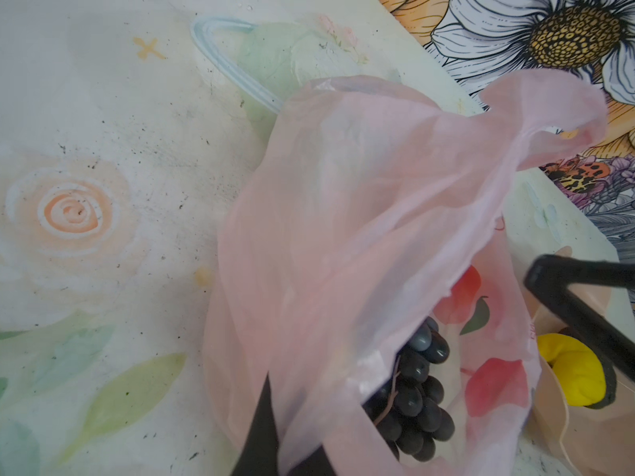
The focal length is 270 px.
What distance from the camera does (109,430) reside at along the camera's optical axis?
0.130 m

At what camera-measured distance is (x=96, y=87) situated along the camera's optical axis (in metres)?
0.162

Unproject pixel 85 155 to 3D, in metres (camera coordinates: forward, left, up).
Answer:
(0.150, 0.146, 0.048)

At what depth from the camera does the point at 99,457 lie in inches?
4.93

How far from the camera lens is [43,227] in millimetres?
131

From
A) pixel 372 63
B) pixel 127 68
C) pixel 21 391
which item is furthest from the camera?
pixel 372 63

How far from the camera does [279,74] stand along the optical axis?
261 millimetres

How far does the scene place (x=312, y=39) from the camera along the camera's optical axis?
0.992 ft

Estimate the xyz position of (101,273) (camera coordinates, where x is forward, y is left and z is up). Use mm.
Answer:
(142, 126, -20)

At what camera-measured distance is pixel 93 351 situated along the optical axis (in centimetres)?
13.2

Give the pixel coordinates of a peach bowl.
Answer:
[592,432]

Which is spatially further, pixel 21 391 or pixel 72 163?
pixel 72 163

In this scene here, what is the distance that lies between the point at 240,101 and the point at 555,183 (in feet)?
2.318

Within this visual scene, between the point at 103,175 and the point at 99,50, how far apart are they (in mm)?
92

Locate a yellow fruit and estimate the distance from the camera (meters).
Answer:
[568, 371], 0.316 meters

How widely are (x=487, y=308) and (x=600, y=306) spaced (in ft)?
0.375

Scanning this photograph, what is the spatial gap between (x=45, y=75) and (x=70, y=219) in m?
0.092

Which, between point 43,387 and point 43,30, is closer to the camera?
point 43,387

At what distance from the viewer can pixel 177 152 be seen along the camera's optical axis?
0.183m
